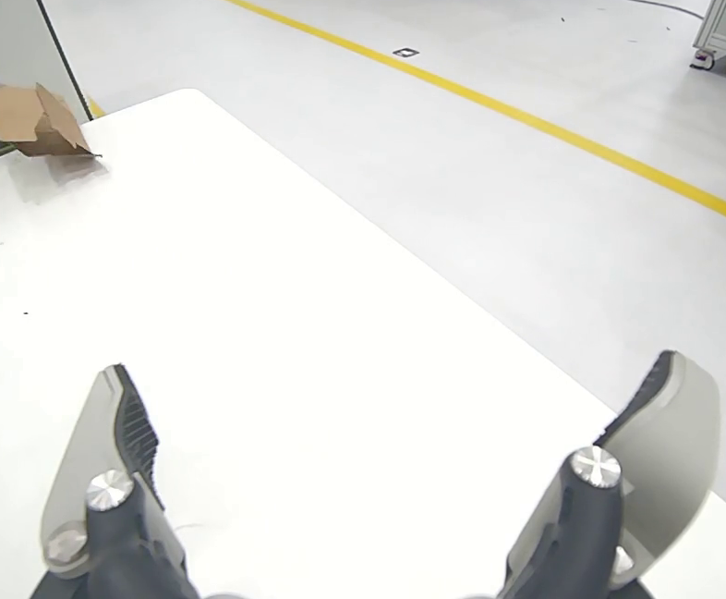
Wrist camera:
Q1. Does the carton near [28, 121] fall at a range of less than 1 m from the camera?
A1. yep

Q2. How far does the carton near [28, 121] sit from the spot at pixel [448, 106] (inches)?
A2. 69.5 in

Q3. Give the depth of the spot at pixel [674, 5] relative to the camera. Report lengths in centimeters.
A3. 291.2 cm

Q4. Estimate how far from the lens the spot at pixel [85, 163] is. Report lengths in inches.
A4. 23.2 in

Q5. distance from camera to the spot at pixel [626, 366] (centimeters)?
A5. 106.6 cm

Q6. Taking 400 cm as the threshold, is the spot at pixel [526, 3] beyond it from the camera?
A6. nope

